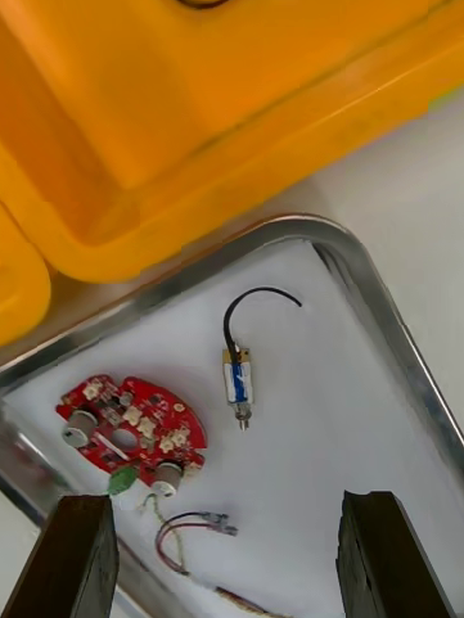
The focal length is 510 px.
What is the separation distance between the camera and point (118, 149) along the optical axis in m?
0.242

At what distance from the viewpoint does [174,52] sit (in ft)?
0.723

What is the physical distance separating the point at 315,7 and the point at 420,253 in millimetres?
133

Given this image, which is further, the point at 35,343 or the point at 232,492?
the point at 232,492

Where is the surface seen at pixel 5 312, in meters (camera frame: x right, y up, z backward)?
(-0.095, -0.001, -0.213)

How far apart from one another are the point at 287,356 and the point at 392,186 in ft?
0.363

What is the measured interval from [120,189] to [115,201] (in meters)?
0.012

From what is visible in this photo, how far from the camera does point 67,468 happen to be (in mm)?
341

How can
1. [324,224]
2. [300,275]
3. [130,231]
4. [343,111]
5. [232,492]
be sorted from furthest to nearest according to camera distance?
[232,492] → [300,275] → [324,224] → [130,231] → [343,111]

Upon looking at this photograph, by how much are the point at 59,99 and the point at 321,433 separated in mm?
241

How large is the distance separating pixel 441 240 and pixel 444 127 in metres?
0.059

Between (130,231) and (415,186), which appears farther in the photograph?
(415,186)

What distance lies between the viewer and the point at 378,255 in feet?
0.879

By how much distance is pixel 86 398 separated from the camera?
0.991 feet

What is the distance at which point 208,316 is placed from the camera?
0.931 ft

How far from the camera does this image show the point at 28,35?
218mm

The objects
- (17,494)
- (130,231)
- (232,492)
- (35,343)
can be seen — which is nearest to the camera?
(130,231)

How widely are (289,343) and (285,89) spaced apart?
13.7cm

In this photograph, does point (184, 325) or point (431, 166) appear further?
point (184, 325)

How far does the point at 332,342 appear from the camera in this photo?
11.41 inches

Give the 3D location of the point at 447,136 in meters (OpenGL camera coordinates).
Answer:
(0.104, 0.083, -0.237)

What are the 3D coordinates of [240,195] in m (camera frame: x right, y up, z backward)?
(0.003, 0.042, -0.186)

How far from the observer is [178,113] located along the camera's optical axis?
0.233 metres
